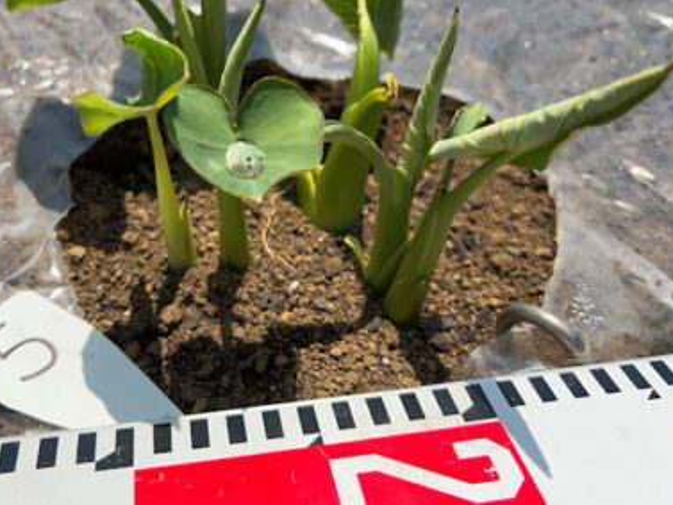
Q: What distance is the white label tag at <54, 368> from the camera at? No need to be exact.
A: 568 mm
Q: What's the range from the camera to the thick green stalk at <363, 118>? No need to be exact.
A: 610 mm
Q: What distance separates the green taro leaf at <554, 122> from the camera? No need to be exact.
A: 465 mm
